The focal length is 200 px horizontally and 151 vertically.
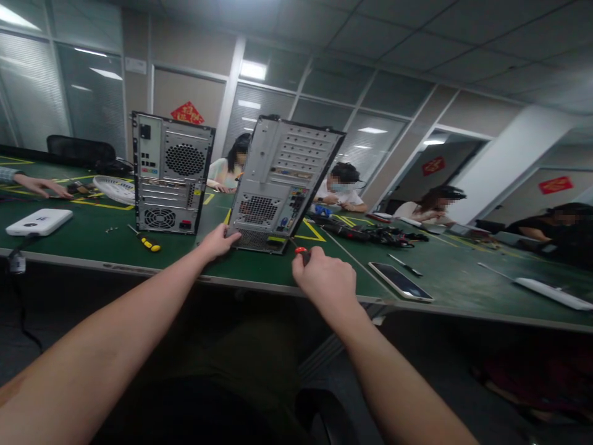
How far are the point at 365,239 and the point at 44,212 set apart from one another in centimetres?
105.3

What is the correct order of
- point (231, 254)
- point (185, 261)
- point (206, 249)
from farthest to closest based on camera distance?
point (231, 254), point (206, 249), point (185, 261)

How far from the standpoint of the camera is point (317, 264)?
33.3cm

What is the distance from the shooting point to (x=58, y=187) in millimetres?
468

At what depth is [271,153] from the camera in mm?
414

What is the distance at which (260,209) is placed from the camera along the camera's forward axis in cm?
47.9

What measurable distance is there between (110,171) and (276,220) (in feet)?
3.754

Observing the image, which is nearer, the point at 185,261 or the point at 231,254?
the point at 185,261

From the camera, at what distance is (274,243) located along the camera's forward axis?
1.798 ft

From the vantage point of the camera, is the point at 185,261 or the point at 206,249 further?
the point at 206,249

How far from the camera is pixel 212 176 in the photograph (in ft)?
4.663

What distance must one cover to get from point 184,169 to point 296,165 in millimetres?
261

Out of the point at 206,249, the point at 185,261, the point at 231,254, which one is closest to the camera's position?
the point at 185,261

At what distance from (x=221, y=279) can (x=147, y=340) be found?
0.674ft

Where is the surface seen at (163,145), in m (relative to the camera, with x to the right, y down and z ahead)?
(-0.289, -0.228, 0.379)

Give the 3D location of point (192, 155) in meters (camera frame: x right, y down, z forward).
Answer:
(-0.238, -0.207, 0.416)

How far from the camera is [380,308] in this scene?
0.576m

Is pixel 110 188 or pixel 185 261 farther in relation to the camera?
pixel 110 188

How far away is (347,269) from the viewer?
33.7cm

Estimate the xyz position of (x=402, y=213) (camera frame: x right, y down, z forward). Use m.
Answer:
(0.903, -0.096, 2.087)

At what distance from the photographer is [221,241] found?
421 millimetres

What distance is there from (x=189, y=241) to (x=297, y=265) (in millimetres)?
361

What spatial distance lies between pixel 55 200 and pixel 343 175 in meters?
1.610
